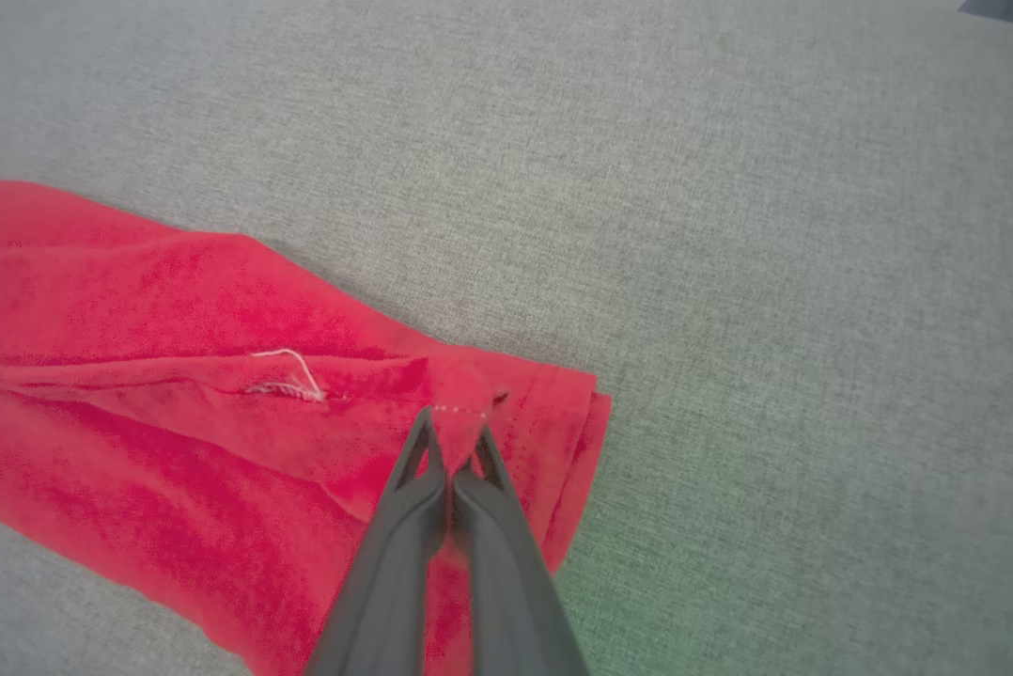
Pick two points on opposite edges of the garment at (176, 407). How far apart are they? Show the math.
Real span ≈ 12.5 cm
Edge pixels: (109, 577), (245, 237)
Apparent span = √((245 − 109)² + (577 − 237)²) = 366 px
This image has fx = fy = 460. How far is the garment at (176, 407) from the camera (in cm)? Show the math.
Distance from the camera = focal length × real span ÷ apparent span = 460 × 12.5 ÷ 366 = 15.7 cm
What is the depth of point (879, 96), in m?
0.18
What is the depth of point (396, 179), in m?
0.19
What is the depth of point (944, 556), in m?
0.13
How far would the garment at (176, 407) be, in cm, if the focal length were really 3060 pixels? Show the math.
Distance from the camera = focal length × real span ÷ apparent span = 3060 × 12.5 ÷ 366 = 104.5 cm
